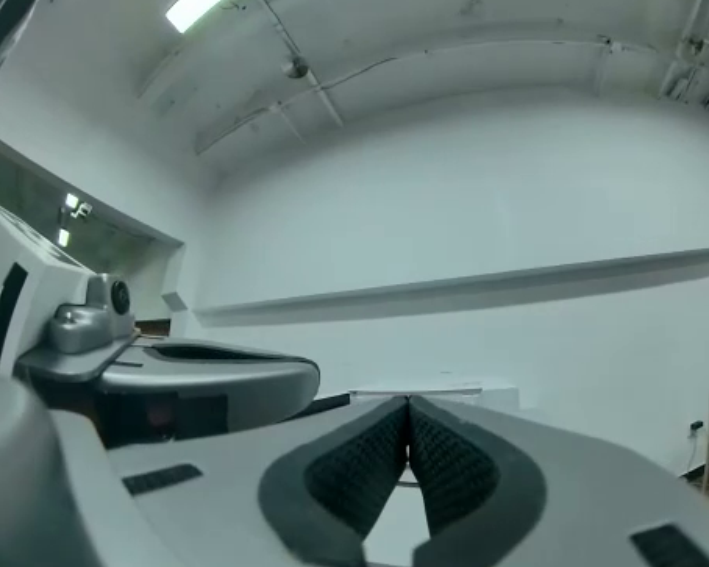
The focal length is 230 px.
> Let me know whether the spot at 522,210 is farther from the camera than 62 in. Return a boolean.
False
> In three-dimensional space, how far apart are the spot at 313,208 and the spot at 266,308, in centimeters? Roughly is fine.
Straight line: 85 cm.
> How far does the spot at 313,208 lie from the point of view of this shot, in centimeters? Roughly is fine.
Estimated at 175 cm.
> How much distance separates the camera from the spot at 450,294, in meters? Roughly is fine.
Estimated at 1.27 m.
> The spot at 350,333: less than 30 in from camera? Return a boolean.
False
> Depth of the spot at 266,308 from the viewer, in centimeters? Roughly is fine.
I'd estimate 188 cm.
